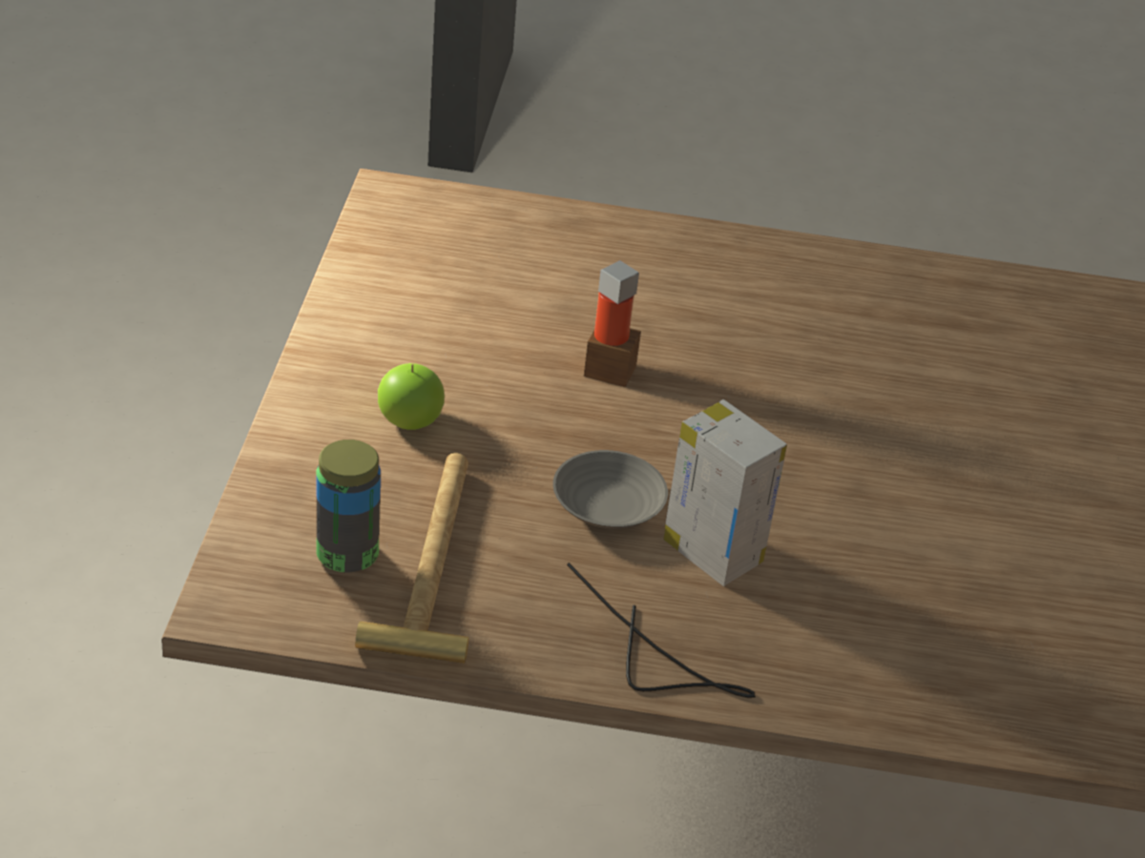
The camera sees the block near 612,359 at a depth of 2.26 m.
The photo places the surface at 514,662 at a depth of 1.92 m.
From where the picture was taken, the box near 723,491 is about 1.97 m away.
